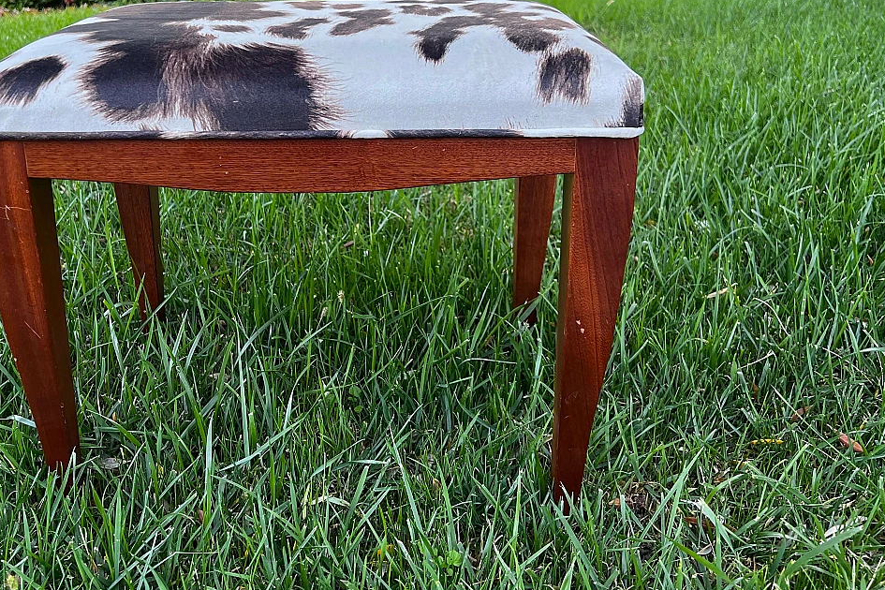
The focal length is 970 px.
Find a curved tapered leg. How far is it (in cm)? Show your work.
Location: (588, 294)
Edges: (563, 499), (610, 140)
Span in pixels = sqrt((610 - 563)^2 + (499 - 140)^2) = 362 px
Real span ≈ 27.7 cm
Depth = focal length * real span / span in pixels = 970 * 27.7 / 362 = 74.2 cm
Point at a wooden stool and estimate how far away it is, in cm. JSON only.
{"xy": [306, 143], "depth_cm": 73.7}
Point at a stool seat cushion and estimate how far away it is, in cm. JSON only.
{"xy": [312, 76], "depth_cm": 73.3}
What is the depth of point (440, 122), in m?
0.727
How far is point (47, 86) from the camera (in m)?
0.733
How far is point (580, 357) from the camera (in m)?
0.754
